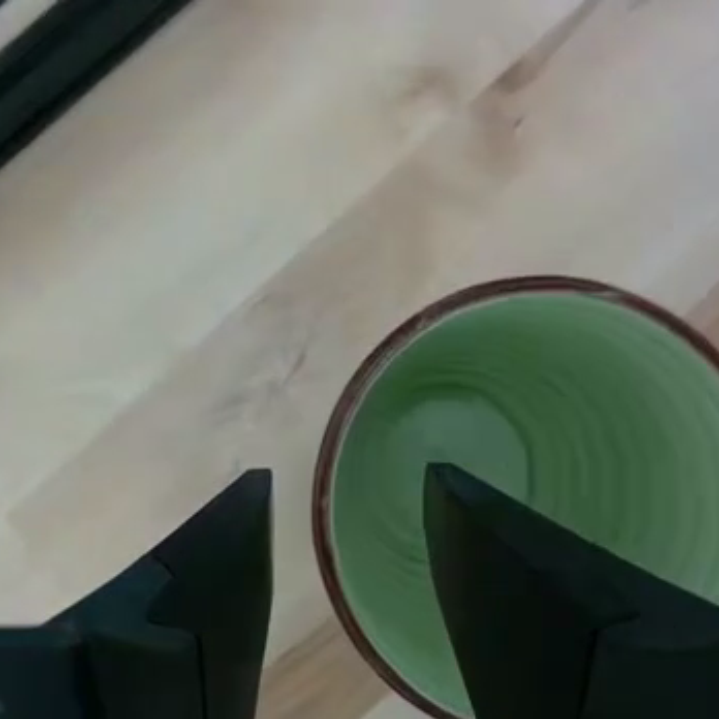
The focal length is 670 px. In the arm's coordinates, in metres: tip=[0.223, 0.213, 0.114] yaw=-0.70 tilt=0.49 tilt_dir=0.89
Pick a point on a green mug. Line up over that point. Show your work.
Green mug: pixel (622, 401)
Where the gripper would land: (338, 491)
Error right in the picture ≈ 0.067 m
Error up in the picture ≈ 0.018 m
Picture right, in the arm's axes = (cos(yaw), sin(yaw)) = (cos(-0.70), sin(-0.70)) = (0.765, -0.644)
Picture up, in the arm's axes = (-sin(yaw), cos(yaw)) = (0.644, 0.765)
Move = error right × picture right + error up × picture up = 0.067 × (0.765, -0.644) + 0.018 × (0.644, 0.765) = (0.063, -0.029) m
Goal = tip + move = (0.223, 0.213) + (0.063, -0.029) = (0.286, 0.184) m
Length of the move = √(0.063² + (-0.029)²) = 0.069 m
Lined up to begin with (within 0.02 m)? 0.069 ≥ 0.02, so no
